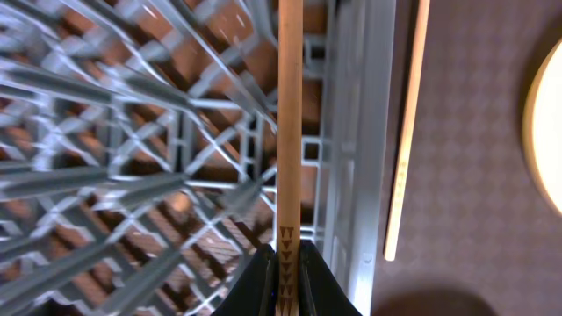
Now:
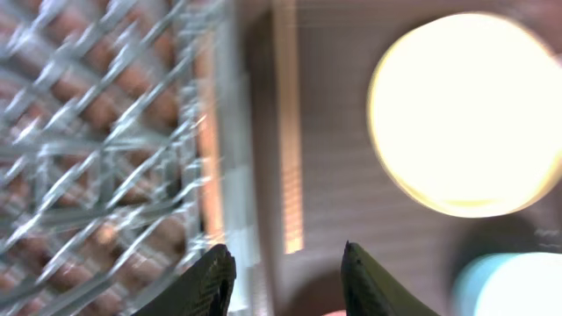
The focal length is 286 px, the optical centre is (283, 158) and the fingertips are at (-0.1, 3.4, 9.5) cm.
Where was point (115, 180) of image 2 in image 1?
[198, 142]
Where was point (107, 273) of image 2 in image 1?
[180, 247]
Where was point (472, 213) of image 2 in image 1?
out of view
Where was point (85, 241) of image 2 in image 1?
[159, 209]
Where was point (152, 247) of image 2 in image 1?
[231, 225]
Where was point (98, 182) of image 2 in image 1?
[179, 141]
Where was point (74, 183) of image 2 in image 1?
[153, 137]
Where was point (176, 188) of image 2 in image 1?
[270, 160]
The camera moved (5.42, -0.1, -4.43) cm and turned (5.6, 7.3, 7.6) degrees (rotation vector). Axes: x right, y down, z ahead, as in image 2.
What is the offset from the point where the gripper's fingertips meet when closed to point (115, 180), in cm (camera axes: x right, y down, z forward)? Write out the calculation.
Same point in image 1: (198, 142)
Lens distortion: small
With the camera's turn undone = (198, 142) rotated by (-5.6, -7.3, -7.6) degrees = (157, 184)
Parallax in x = 157 − 115 = 42 px
Pixels from centre = 157 − 283 = -126 px
Depth = (focal length × move right − pixels from centre × move ahead) ÷ parallax = (286 × 5.42 − (-126) × (-4.43)) ÷ 42 = (1550.12 − 558.18) ÷ 42 = 991.94 ÷ 42 = 23.6 cm
Right of the camera = (x − centre x) × depth ÷ focal length = (115 − 283) × 23.6 ÷ 286 = -13.9 cm
Down from the camera = (y − centre y) × depth ÷ focal length = (180 − 158) × 23.6 ÷ 286 = 1.8 cm
From the fingertips = (right, down, depth) − fingertips = (-13.9, 1.8, 23.6) − (-0.1, 3.4, 9.5) = (-13.8, -1.6, 14.1) cm
Would the fingertips close on that exact spot? no
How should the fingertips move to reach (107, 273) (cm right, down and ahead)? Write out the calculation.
Same point in image 1: (180, 247)
Lens distortion: small
With the camera's turn undone = (180, 247) rotated by (-5.6, -7.3, -7.6) degrees = (148, 302)
Parallax in x = 148 − 107 = 41 px
Pixels from centre = 148 − 283 = -135 px
Depth = (focal length × move right − pixels from centre × move ahead) ÷ parallax = (286 × 5.42 − (-135) × (-4.43)) ÷ 41 = (1550.12 − 598.05) ÷ 41 = 952.07 ÷ 41 = 23.2 cm
Right of the camera ≈ -14.4 cm
Down from the camera ≈ 9.5 cm
From the fingertips = (right, down, depth) − fingertips = (-14.4, 9.5, 23.2) − (-0.1, 3.4, 9.5) = (-14.3, 6.1, 13.7) cm
Would the fingertips close on that exact spot? no
